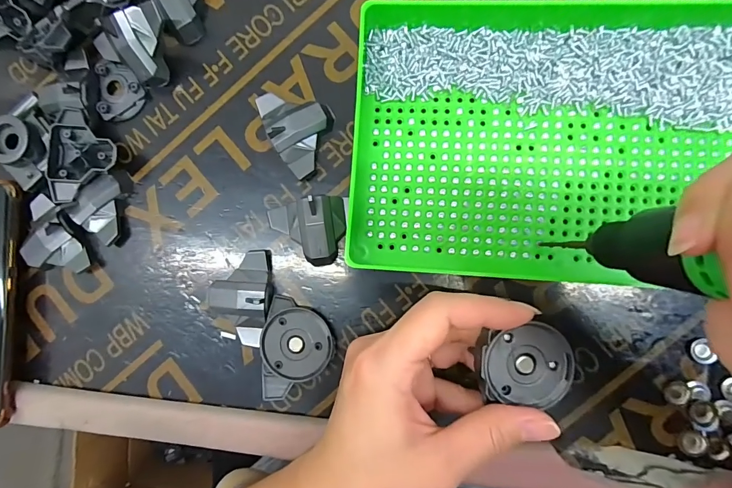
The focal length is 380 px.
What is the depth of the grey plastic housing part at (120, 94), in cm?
25.7
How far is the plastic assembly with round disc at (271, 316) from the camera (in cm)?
23.2
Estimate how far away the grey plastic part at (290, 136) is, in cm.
23.9
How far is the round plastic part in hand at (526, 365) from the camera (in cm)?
18.4
